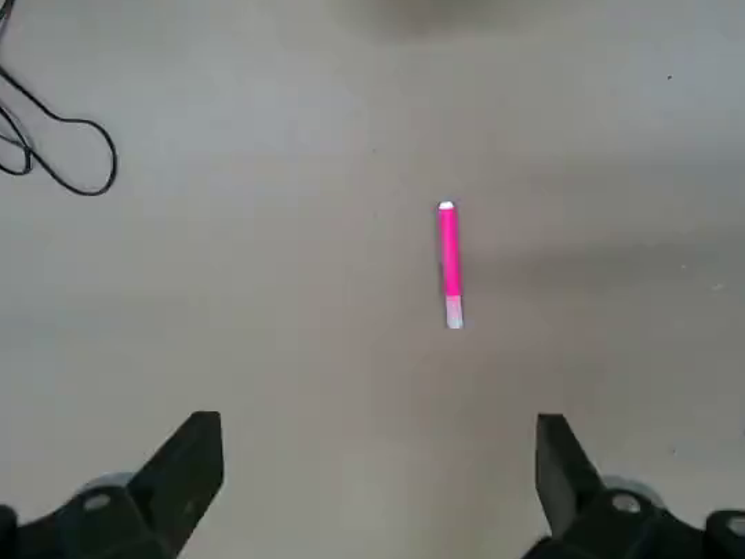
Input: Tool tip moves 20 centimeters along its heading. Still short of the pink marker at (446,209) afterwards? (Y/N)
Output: Y
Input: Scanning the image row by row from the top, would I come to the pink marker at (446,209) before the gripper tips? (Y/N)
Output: Y
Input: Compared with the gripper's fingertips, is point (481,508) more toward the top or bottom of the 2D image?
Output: bottom
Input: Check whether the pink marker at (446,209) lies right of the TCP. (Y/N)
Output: Y
